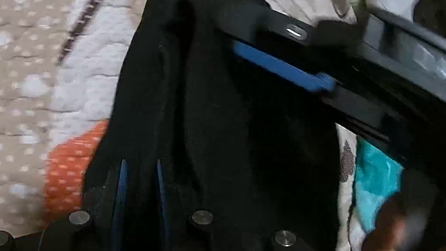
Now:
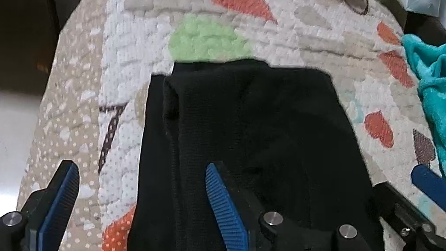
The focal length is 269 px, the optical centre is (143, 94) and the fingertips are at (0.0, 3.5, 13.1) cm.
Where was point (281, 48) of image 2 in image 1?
[275, 4]
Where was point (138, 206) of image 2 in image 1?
[110, 129]
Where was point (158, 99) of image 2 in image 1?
out of view
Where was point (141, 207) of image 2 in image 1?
[114, 133]
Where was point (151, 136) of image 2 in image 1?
[144, 40]
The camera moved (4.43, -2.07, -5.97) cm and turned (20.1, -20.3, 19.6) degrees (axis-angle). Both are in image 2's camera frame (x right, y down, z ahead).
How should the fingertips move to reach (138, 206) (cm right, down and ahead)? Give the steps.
In image 1: (110, 129)
Lens distortion: small
With the camera's turn undone = (110, 129) rotated by (-20.1, 20.3, -19.6) degrees = (242, 229)
Parallax in x = 242 − 138 = 104 px
Pixels from centre = 242 − 143 = 99 px
Depth = (focal length × move right − pixels from centre × move ahead) ÷ parallax = (269 × 4.43 − 99 × (-5.97)) ÷ 104 = (1191.67 − (-591.03)) ÷ 104 = 1782.7 ÷ 104 = 17.1 cm
Right of the camera ≈ -0.3 cm
Down from the camera ≈ 7.6 cm
Offset = (right, down, depth) − fingertips = (-0.3, 7.6, 17.1) − (0.0, 3.5, 13.1) = (-0.3, 4.1, 4.0) cm
Between the fingers? no
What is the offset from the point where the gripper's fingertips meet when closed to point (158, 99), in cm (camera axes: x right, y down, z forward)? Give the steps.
In image 1: out of view, so can't triangulate
Depth by eye ≈ 20.2 cm
Right of the camera = (x − centre x) × depth ÷ focal length = (158 − 143) × 20.2 ÷ 269 = 1.1 cm
Down from the camera = (y − centre y) × depth ÷ focal length = (99 − 94) × 20.2 ÷ 269 = 0.4 cm
Offset = (right, down, depth) − fingertips = (1.1, 0.4, 20.2) − (0.0, 3.5, 13.1) = (1.1, -3.1, 7.1) cm
Between the fingers? no
